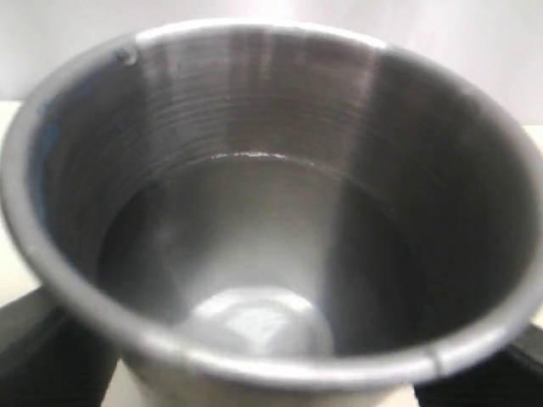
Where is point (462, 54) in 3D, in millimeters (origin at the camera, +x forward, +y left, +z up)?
(290, -133, 89)

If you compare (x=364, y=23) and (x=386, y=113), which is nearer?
(x=386, y=113)

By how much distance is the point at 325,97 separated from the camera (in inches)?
4.97

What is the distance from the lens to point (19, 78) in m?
0.271

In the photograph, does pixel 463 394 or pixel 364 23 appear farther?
pixel 364 23

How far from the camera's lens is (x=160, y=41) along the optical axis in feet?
0.335

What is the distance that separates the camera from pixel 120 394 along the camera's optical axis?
15.1cm

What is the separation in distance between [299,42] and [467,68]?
0.742 ft

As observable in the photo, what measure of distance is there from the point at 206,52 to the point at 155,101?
1.9 centimetres

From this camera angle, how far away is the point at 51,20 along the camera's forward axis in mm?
246

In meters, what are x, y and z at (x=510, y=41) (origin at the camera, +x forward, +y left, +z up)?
(0.286, -0.163, 0.097)

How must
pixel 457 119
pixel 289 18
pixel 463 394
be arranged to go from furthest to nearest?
pixel 289 18 > pixel 457 119 > pixel 463 394

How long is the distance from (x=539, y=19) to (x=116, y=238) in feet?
0.982

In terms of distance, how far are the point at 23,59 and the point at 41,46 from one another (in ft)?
0.056

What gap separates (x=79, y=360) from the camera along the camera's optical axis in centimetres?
8.0

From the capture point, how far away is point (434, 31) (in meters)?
0.276

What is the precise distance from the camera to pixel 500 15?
272 mm

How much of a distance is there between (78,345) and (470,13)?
287mm

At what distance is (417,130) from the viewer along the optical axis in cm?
11.4

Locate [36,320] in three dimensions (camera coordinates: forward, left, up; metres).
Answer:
(0.072, 0.040, -0.023)

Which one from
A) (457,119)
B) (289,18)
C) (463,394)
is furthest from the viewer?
(289,18)

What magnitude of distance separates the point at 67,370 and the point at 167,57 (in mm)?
72
